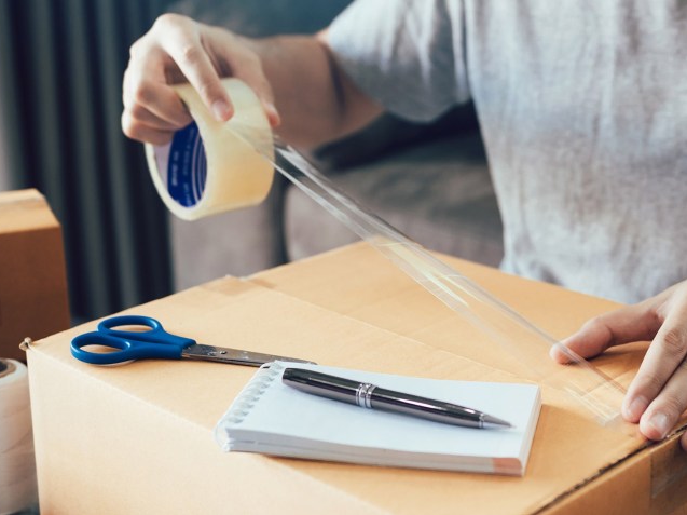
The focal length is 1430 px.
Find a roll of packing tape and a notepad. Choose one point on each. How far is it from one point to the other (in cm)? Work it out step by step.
Roll of packing tape: at (215, 157), depth ≈ 100.6 cm
Notepad: at (381, 431), depth ≈ 76.4 cm
Gap in the image plane ≈ 20.7 cm
Depth gap = 100.6 - 76.4 = 24.2 cm
Total distance = √(gap in the image plane² + depth gap²) = √(20.7² + 24.2²) = 31.8 cm
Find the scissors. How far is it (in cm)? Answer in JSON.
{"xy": [157, 346], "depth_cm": 86.1}
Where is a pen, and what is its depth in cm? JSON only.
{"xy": [387, 400], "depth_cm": 78.3}
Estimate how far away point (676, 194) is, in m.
1.181
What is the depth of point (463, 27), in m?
1.318
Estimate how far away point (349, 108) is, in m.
1.373
